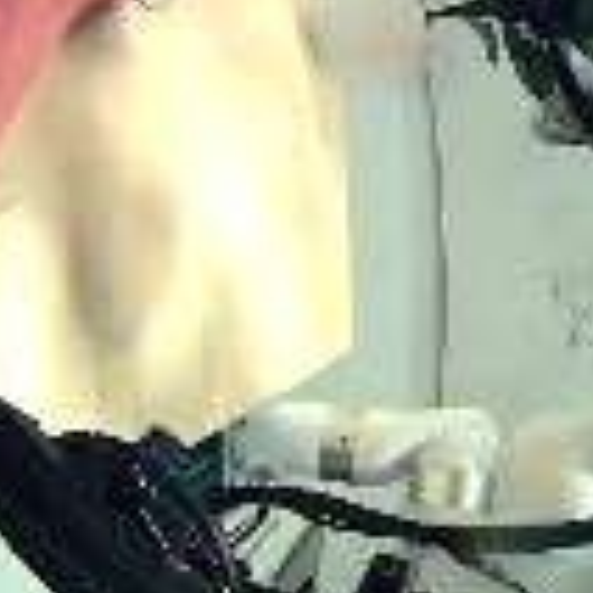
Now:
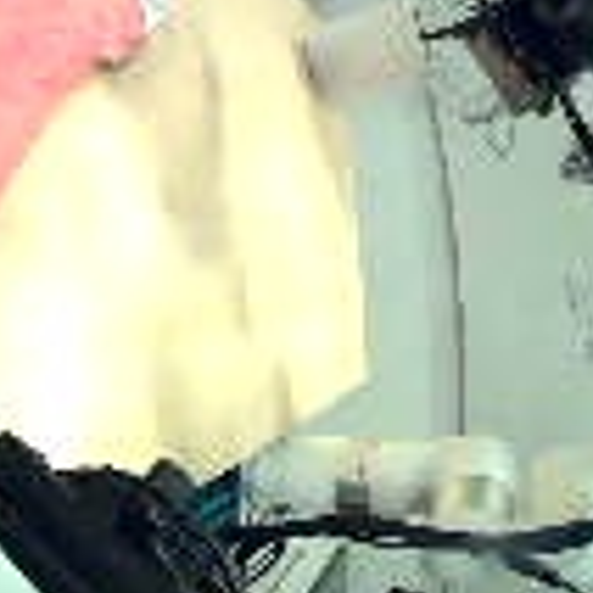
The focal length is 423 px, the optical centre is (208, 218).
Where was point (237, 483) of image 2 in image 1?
[222, 446]
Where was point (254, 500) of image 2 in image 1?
[238, 463]
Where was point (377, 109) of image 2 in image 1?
[375, 84]
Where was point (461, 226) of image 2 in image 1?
[452, 207]
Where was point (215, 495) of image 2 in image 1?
[201, 456]
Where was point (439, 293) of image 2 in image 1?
[426, 272]
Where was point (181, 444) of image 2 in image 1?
[166, 404]
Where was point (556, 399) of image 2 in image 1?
[536, 384]
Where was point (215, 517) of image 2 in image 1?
[200, 479]
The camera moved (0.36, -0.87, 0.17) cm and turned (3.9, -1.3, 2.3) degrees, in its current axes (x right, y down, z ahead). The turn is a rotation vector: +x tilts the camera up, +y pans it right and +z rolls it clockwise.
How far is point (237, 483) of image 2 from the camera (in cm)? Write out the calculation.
Match in image 1: (222, 446)
Lens distortion: too large to triangulate
Depth by eye ≈ 48.5 cm
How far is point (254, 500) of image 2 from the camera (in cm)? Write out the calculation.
Match in image 1: (238, 463)
Lens distortion: too large to triangulate
Depth by eye ≈ 48.5 cm
